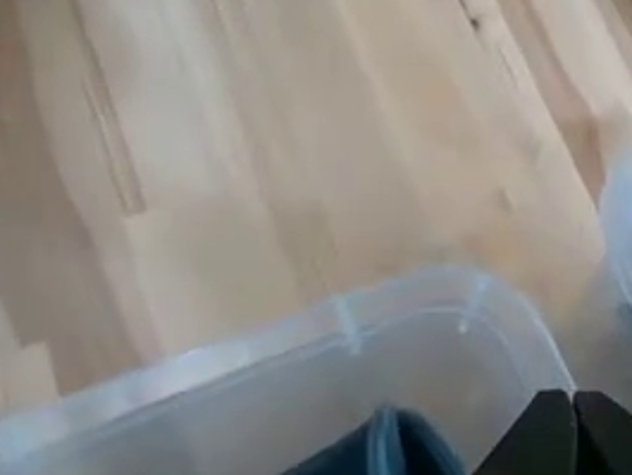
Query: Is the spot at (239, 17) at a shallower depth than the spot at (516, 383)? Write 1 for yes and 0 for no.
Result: 0
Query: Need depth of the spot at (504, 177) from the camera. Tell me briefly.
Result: Estimated at 398mm.
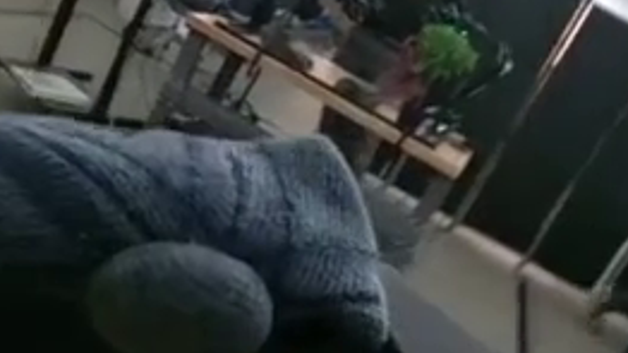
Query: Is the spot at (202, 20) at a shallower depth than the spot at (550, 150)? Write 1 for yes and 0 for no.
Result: 1
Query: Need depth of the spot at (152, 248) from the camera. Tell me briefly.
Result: Estimated at 86mm.
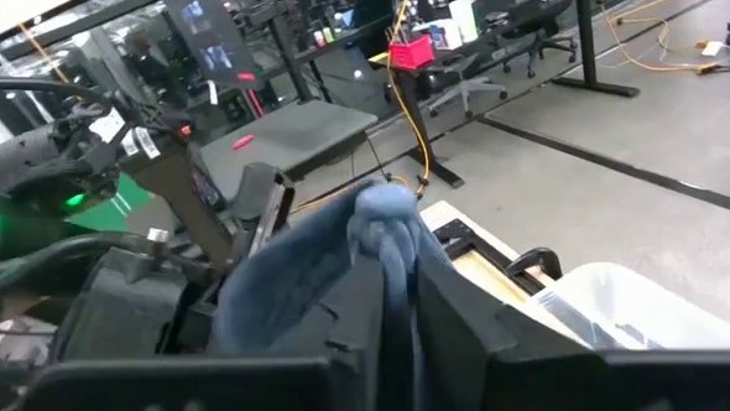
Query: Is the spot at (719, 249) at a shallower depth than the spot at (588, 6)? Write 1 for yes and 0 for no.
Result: 1
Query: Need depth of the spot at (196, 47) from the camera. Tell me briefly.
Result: Estimated at 1203mm.
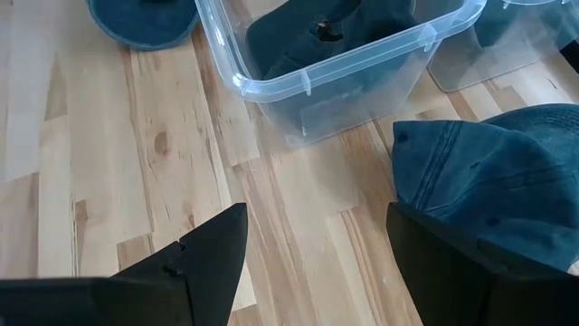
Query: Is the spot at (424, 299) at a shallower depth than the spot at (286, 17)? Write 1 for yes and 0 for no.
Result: 1
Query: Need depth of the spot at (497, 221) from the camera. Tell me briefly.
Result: Estimated at 246mm.
